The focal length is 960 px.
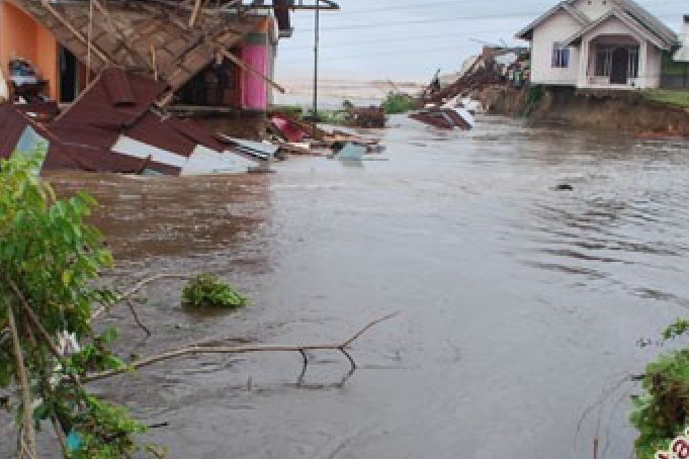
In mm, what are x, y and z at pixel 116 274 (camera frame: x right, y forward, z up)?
(-2459, 10249, -486)

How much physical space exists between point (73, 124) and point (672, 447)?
56.6 ft

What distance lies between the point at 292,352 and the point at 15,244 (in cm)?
429

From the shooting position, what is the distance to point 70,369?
4.39 m

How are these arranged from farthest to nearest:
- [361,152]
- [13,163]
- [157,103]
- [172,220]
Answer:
[361,152] > [157,103] > [172,220] > [13,163]

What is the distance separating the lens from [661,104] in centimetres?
4173

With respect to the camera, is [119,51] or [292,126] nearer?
[119,51]

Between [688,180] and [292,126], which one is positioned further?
[292,126]

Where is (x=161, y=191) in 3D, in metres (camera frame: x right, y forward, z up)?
(-3.26, 16.94, 0.68)

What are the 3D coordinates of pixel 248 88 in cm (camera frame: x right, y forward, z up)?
(-262, 2605, 384)

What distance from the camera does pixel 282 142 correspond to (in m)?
25.6

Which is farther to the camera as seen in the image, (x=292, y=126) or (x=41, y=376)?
(x=292, y=126)

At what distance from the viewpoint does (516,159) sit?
91.3 feet

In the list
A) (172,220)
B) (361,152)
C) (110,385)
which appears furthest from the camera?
(361,152)

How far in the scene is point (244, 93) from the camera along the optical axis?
1023 inches

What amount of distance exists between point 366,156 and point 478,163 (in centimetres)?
300

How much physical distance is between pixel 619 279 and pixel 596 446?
17.6 feet

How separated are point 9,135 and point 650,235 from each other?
11.4m

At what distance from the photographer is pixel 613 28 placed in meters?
46.7

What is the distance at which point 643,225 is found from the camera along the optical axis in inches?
619

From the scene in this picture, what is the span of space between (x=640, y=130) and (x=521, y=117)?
33.8 feet

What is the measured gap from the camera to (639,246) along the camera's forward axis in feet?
45.2

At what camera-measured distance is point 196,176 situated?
64.2 feet
